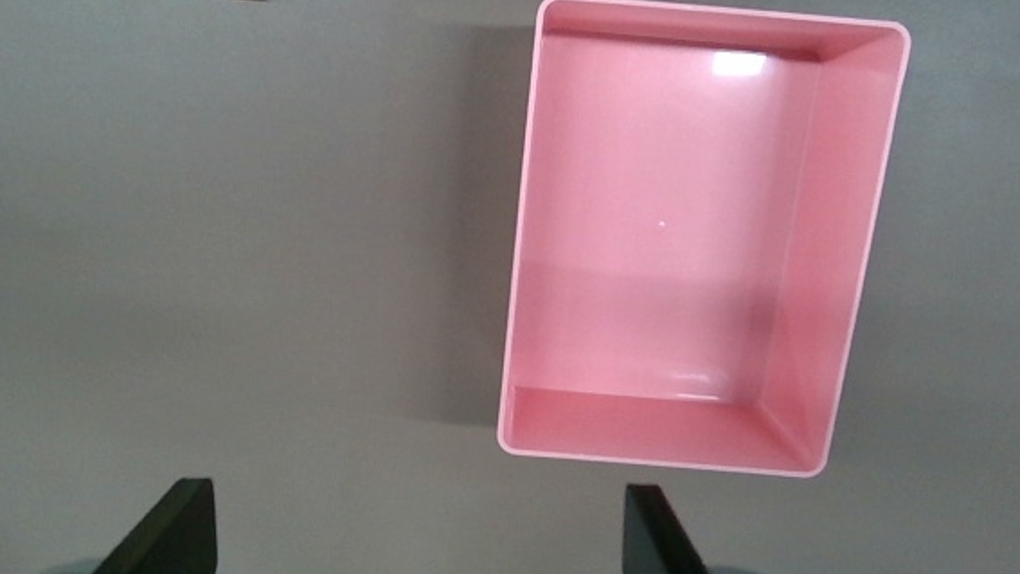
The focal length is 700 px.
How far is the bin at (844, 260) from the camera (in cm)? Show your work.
Real size ≈ 32.2 cm
Edge pixels: (681, 467), (724, 10)
Size in pixels = √((724 - 681)² + (467 - 10)²) = 459 px
Depth = focal length · real size / size in pixels = 700 · 32.2 / 459 = 49.1 cm
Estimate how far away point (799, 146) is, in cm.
55.7
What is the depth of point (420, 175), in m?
0.570
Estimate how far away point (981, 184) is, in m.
0.560
